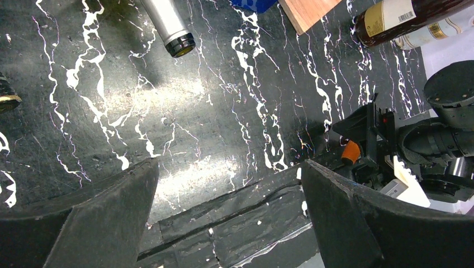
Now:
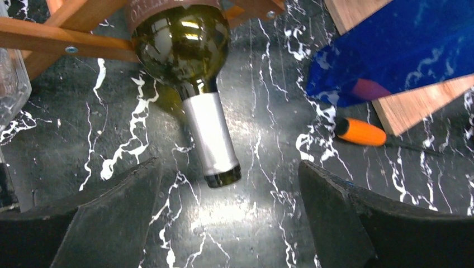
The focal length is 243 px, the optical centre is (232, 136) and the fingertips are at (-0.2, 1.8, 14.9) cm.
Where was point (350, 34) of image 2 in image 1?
out of view
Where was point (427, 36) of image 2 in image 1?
out of view
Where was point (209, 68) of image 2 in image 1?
out of view
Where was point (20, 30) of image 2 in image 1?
out of view
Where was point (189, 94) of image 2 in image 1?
out of view
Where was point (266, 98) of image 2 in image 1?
[200, 8]
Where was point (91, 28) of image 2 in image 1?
out of view
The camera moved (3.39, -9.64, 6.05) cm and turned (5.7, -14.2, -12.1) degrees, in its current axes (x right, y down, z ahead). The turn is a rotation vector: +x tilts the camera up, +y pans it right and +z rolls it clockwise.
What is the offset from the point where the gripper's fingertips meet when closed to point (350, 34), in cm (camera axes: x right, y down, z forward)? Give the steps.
Match in image 1: out of view, so can't triangulate
Depth by eye: about 23.4 cm
Right of the camera: about 11.5 cm
Down from the camera: about -10.0 cm
Offset = (right, down, depth) - fingertips = (11.5, -10.0, 23.4) - (-0.2, 1.8, 14.9) = (11.7, -11.8, 8.5) cm
Would closing now pinch that exact spot? no
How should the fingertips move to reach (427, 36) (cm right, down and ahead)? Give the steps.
Match in image 1: out of view, so can't triangulate
Depth by eye: about 16.2 cm
Right of the camera: about 13.2 cm
Down from the camera: about -6.8 cm
Offset = (right, down, depth) - fingertips = (13.2, -6.8, 16.2) - (-0.2, 1.8, 14.9) = (13.4, -8.6, 1.3) cm
Would closing now pinch that exact spot? no
